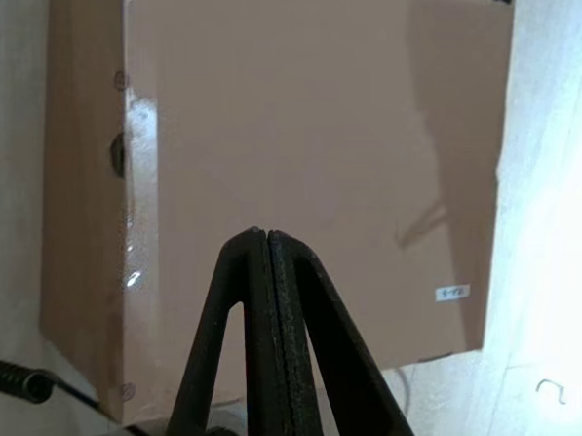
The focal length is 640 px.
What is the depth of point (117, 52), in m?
0.34
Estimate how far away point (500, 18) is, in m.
0.49
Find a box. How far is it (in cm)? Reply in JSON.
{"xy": [277, 55], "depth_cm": 39.0}
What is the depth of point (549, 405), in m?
0.97
